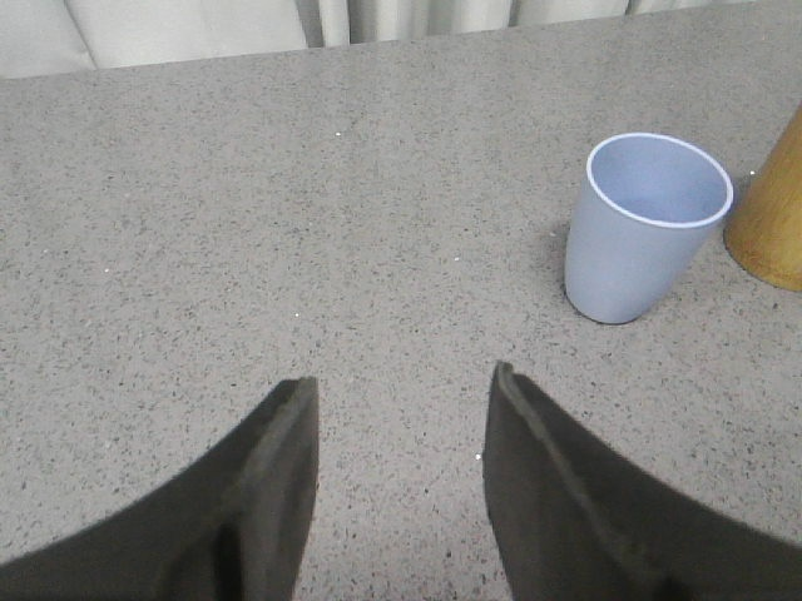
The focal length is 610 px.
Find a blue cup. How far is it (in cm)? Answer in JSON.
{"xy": [647, 228], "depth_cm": 31.5}
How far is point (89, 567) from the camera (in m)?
0.061
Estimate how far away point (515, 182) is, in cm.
49.2
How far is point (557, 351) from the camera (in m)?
0.387
